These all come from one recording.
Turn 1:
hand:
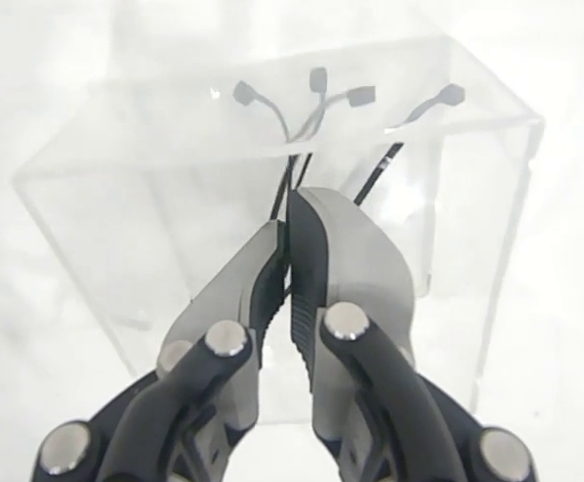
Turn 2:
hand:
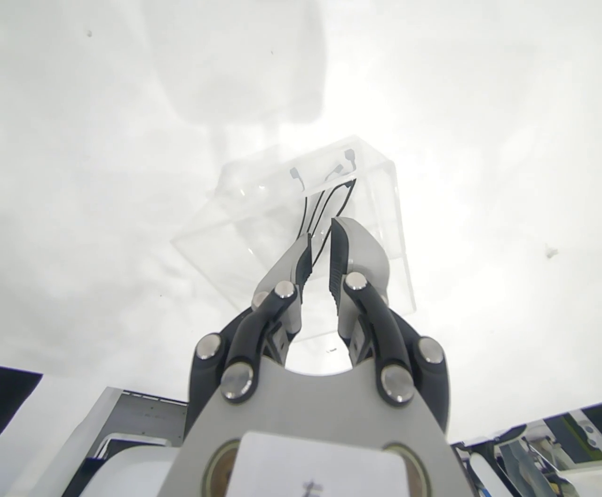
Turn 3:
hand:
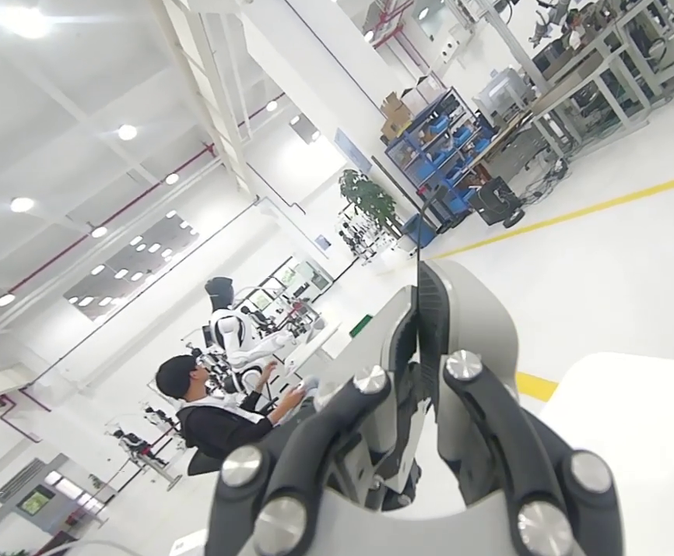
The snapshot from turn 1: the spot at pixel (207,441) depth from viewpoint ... 0.080 m
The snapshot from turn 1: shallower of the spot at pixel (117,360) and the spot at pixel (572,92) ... the spot at pixel (572,92)
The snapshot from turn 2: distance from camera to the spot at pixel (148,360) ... 0.209 m
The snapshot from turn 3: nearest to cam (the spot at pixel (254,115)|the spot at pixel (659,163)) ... the spot at pixel (659,163)
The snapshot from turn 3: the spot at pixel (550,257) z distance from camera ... 2.177 m
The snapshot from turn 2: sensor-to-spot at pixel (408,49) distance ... 0.088 m
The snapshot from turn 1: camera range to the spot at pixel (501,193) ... 0.128 m
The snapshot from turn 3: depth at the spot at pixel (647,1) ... 2.251 m
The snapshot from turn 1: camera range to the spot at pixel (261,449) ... 0.234 m
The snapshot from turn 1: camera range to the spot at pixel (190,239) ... 0.141 m
